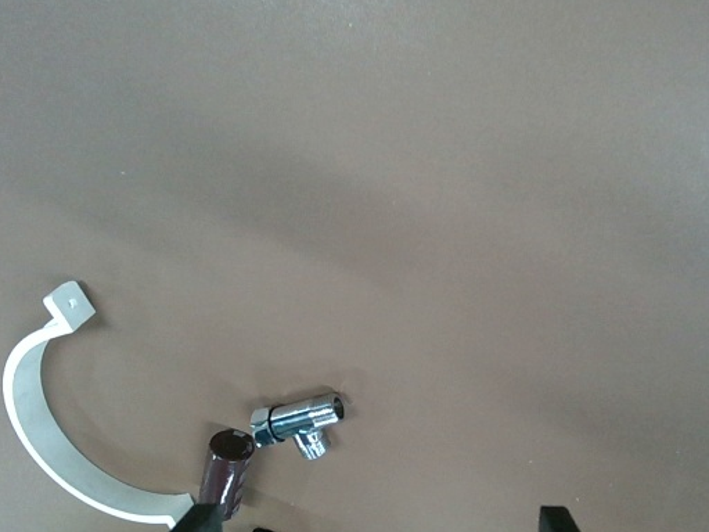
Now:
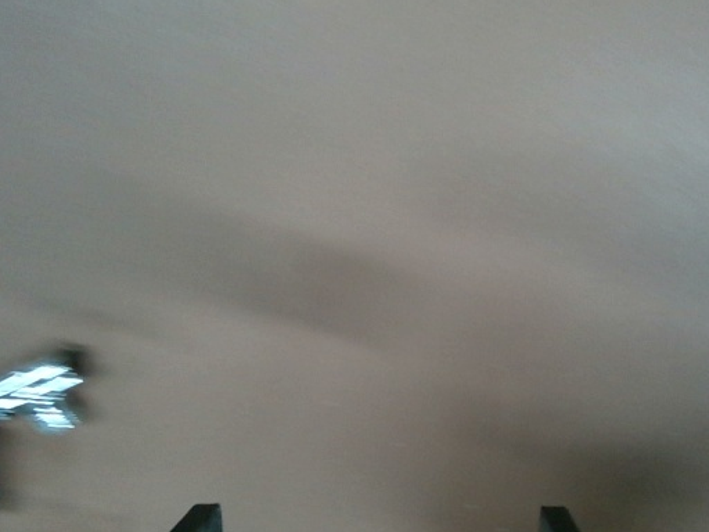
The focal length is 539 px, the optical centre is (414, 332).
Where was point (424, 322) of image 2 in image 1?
[620, 410]
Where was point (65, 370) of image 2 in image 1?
[332, 413]
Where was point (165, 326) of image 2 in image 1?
[410, 387]
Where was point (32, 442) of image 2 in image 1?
[279, 457]
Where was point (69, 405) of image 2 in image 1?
[323, 435]
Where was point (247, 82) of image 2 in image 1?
[524, 223]
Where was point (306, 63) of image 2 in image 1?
[575, 215]
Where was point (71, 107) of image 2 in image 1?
[383, 226]
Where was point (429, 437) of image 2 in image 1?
[602, 497]
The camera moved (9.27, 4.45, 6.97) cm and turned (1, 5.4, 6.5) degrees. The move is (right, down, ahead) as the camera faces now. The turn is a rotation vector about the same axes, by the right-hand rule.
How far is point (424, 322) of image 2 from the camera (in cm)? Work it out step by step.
Match in image 1: (620, 410)
Lens distortion: small
With the camera's turn undone = (620, 410) rotated by (-1, -5.4, -6.5) degrees = (572, 397)
Shift in x = 572 - 424 = 148 px
Pixels from centre = 572 - 414 = 158 px
Depth = (focal length * move right - pixels from centre * move ahead) / shift = (539 * 9.27 - 158 * 6.97) / 148 = (4996.53 - 1101.26) / 148 = 3895.27 / 148 = 26.3 cm
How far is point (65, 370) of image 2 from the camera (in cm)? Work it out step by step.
Match in image 1: (332, 413)
Lens distortion: small
With the camera's turn undone = (332, 413) rotated by (-1, -5.4, -6.5) degrees = (289, 436)
Shift in x = 289 - 65 = 224 px
Pixels from centre = 289 - 414 = -125 px
Depth = (focal length * move right - pixels from centre * move ahead) / shift = (539 * 9.27 - (-125) * 6.97) / 224 = (4996.53 - (-871.25)) / 224 = 5867.78 / 224 = 26.2 cm
